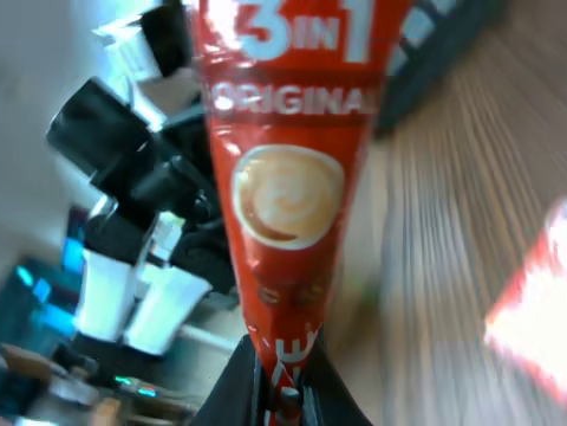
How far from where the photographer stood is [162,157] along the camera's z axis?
31.3 centimetres

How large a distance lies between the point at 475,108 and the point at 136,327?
44.4 cm

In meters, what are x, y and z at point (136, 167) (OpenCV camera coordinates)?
(-0.126, -0.039, 0.328)

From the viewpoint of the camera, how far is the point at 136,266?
0.40 metres

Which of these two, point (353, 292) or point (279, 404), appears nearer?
point (279, 404)

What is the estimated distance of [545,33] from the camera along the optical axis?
28.4cm

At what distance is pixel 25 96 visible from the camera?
2397mm

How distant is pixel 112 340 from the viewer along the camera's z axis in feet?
1.60

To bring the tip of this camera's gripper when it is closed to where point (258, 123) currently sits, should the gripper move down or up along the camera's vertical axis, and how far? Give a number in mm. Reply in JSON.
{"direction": "up", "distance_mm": 48}

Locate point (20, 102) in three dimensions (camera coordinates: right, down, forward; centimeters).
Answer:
(-167.8, -70.6, 241.6)

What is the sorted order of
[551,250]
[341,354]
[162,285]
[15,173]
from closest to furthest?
1. [551,250]
2. [341,354]
3. [162,285]
4. [15,173]

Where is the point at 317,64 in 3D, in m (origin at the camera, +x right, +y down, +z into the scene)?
(0.005, -0.020, 0.052)

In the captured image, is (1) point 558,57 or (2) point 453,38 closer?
(1) point 558,57

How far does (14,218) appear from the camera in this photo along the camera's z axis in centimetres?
289.2

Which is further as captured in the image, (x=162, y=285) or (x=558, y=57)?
(x=162, y=285)

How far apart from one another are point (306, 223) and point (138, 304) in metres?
0.45

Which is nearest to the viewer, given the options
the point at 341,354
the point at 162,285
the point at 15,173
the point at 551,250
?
the point at 551,250

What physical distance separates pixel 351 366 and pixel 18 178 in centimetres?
311.1

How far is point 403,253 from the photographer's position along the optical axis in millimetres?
323

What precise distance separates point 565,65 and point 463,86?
10.0 cm

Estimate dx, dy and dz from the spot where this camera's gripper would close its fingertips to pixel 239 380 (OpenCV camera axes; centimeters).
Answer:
(-0.7, -0.4, -2.6)

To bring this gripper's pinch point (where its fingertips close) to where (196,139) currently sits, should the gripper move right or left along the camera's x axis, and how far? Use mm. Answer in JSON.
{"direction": "left", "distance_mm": 54}

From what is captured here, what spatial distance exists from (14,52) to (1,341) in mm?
2052

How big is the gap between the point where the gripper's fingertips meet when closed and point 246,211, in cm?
4.7

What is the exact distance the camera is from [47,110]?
2.44m

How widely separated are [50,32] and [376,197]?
8.281 ft

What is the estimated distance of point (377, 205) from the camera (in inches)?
15.67
